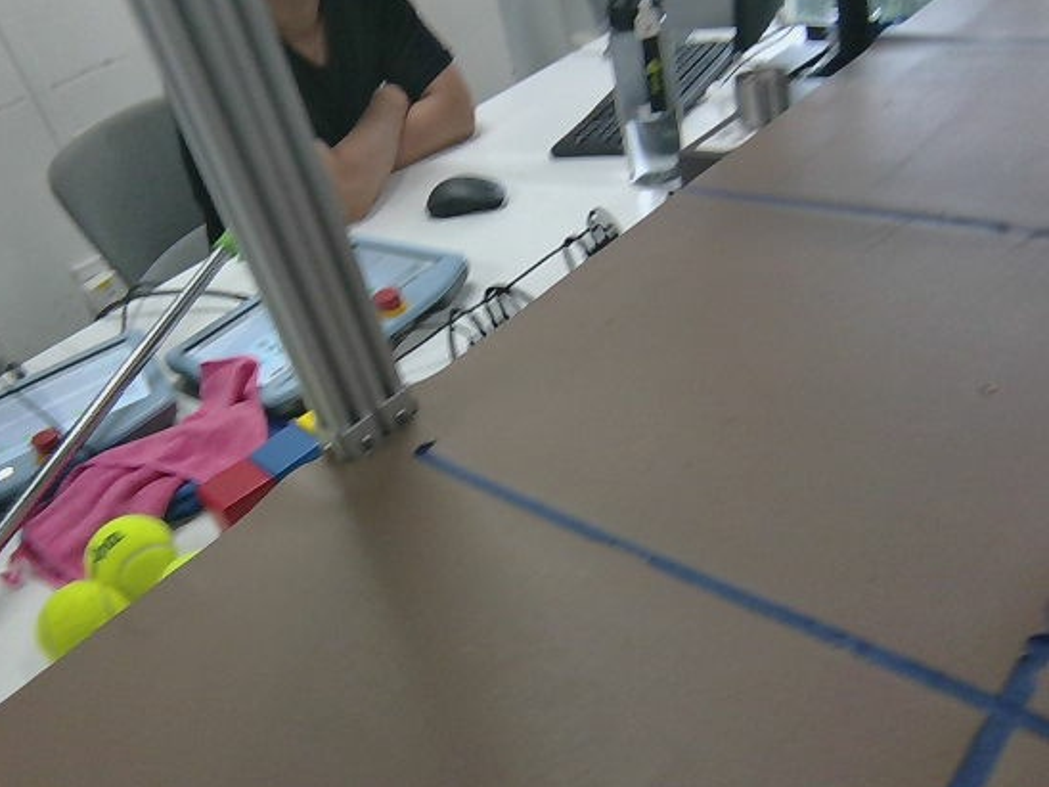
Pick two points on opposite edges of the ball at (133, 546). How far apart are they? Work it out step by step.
Actual size ≈ 7.0 cm
Edge pixels: (108, 584), (153, 517)
Apparent size = sqrt((153 - 108)^2 + (584 - 517)^2) = 81 px
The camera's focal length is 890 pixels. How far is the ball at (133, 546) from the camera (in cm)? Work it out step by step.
Depth = focal length * actual size / apparent size = 890 * 7.0 / 81 = 76.9 cm
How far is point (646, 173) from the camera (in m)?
1.135
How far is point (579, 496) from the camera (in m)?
0.562
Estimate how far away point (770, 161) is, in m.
0.975
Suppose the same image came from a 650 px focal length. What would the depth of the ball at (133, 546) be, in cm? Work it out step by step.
Depth = focal length * actual size / apparent size = 650 * 7.0 / 81 = 56.2 cm
